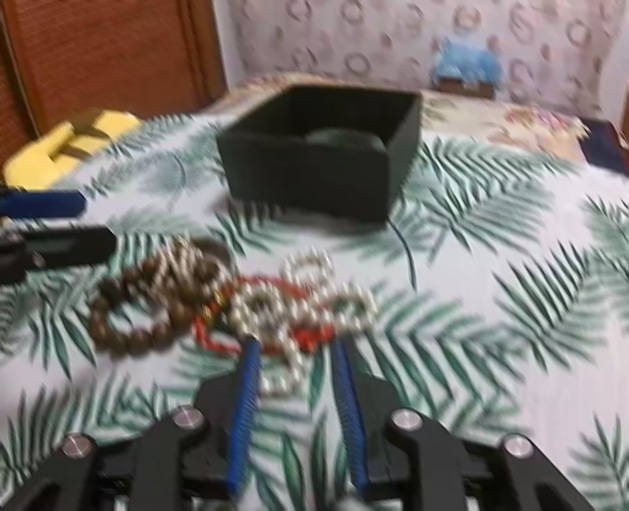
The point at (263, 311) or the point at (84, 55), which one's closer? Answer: The point at (263, 311)
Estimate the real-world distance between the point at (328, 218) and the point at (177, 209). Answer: 0.127 m
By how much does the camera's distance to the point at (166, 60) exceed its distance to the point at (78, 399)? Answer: 0.942 m
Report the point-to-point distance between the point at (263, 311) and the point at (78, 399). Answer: 0.117 m
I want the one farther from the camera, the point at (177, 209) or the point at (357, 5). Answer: The point at (357, 5)
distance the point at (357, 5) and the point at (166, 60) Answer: 1.212 m
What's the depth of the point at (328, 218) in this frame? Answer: 0.262 m
